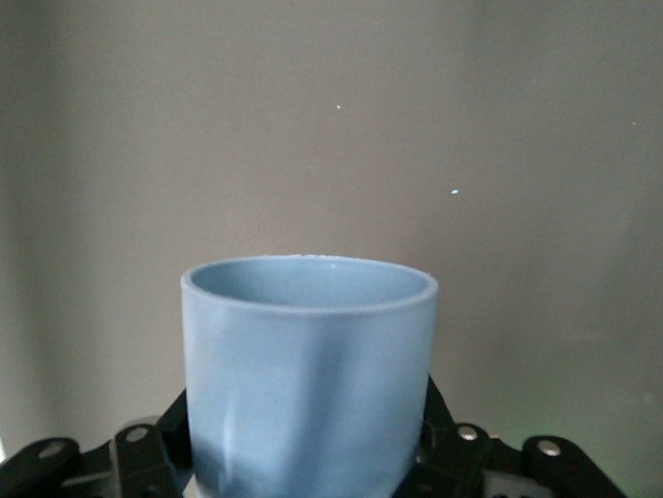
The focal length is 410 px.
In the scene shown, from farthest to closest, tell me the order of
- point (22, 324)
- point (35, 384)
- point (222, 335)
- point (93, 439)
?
point (93, 439) > point (35, 384) > point (22, 324) > point (222, 335)

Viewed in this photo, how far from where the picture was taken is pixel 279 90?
425mm

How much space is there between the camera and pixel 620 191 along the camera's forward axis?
1.463 feet

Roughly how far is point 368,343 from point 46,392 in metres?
0.723

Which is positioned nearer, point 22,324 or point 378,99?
point 378,99

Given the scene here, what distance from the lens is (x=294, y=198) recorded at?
47.3 cm

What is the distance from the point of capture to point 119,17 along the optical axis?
40.6 centimetres

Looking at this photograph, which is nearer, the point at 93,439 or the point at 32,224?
the point at 32,224

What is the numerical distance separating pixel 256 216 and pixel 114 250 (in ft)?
0.636

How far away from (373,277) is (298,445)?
0.255 feet

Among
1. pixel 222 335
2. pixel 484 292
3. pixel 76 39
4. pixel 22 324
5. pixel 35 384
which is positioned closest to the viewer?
pixel 222 335

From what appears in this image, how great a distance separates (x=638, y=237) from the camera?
0.466m

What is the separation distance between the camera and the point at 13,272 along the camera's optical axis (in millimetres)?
540

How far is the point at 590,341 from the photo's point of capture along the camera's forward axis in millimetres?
528

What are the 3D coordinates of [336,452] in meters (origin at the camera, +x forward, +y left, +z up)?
(0.103, -0.001, -0.051)

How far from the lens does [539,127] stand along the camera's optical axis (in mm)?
424

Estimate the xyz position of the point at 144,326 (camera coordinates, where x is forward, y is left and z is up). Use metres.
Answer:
(0.564, 0.260, -0.108)

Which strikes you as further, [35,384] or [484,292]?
[35,384]

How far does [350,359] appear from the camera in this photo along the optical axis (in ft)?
0.318

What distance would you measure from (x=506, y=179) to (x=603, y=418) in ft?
1.306

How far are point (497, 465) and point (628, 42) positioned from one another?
45.3 centimetres

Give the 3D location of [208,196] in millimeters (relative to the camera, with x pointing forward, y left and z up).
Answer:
(479, 144, 62)

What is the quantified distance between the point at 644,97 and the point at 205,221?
1.609 ft
